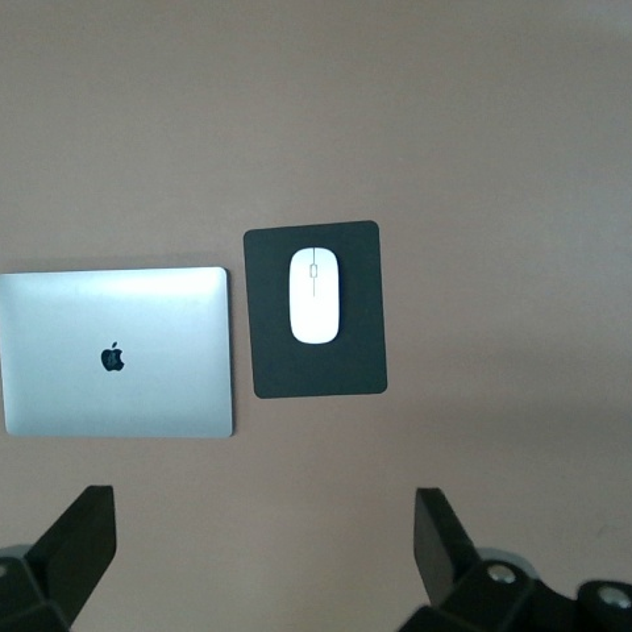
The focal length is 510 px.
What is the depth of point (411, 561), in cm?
63.5
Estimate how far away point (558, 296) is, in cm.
59.4
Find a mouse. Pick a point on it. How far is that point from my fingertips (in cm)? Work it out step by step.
Where the fingertips would meet: pixel (264, 514), depth ≈ 16.4 cm
Mouse: pixel (314, 266), depth ≈ 60.3 cm
Forward = object depth - fingertip depth = 60.3 - 16.4 = 43.9 cm
Right of the fingertips ≈ 3.1 cm
Down from the fingertips ≈ -12.7 cm
Straight-line distance = sqrt(forward^2 + right^2 + down^2) = sqrt(43.9^2 + 3.1^2 + (-12.7)^2) = 45.8 cm
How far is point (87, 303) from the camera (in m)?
0.642
